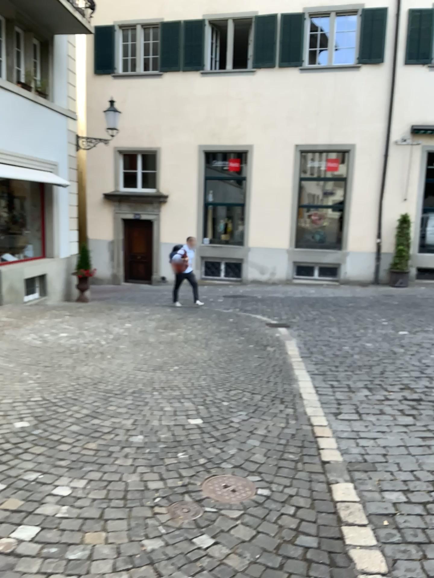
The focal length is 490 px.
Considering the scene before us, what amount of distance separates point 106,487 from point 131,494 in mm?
158

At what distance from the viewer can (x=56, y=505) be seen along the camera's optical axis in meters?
2.44

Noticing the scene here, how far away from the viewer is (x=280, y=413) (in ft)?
12.9

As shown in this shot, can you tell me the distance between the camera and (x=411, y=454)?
10.4ft

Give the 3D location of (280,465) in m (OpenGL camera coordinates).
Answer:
(0.39, -1.10, -3.01)

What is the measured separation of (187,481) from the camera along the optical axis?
2760mm

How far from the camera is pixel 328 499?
262cm

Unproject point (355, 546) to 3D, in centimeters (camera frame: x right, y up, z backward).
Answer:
(63, -119, -222)

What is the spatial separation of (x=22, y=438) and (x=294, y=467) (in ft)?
5.88

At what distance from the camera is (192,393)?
4.39m

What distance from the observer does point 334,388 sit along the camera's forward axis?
4.61 meters

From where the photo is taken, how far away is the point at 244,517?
243 centimetres

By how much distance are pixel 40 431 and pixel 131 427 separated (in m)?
0.62

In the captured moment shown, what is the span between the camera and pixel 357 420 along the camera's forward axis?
12.4 feet

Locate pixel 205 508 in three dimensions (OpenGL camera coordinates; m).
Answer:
(-0.06, -1.13, -2.49)
